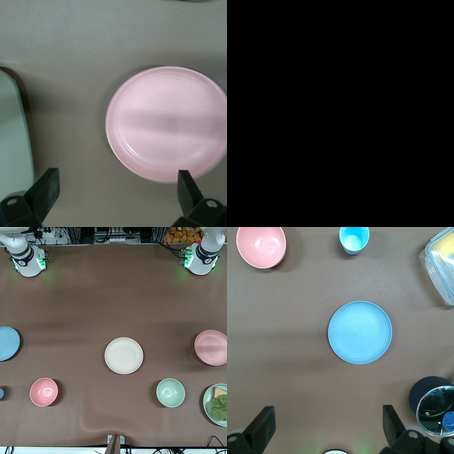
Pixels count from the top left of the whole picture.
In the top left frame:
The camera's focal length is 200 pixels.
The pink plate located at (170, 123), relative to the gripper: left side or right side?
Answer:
right
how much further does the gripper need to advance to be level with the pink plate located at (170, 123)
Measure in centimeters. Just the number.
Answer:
17.2
